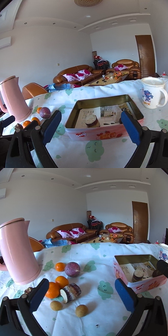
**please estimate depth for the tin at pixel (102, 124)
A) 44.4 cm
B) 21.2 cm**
B) 21.2 cm

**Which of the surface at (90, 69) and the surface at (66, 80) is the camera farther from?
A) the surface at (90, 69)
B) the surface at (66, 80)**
A) the surface at (90, 69)

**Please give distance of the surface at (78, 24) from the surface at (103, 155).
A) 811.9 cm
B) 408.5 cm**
B) 408.5 cm

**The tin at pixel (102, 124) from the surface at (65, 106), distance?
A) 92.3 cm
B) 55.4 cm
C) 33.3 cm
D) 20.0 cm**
D) 20.0 cm

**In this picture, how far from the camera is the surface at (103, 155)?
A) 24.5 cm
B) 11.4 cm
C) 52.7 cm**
B) 11.4 cm

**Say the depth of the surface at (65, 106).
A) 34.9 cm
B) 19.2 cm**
A) 34.9 cm

